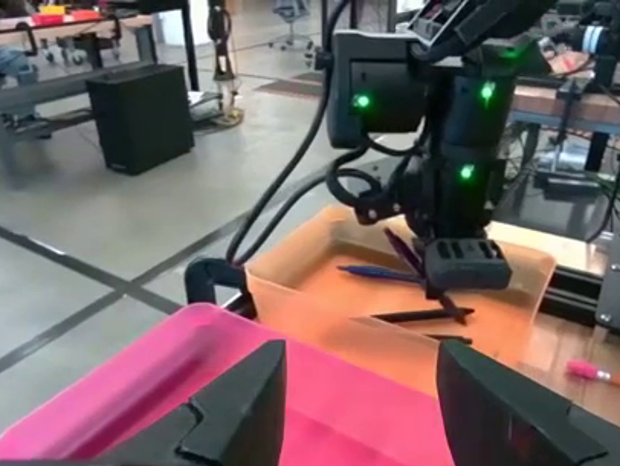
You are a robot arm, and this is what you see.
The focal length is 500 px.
Distance from the fingertips to the pink bin at [139, 405]: 34.1 centimetres.
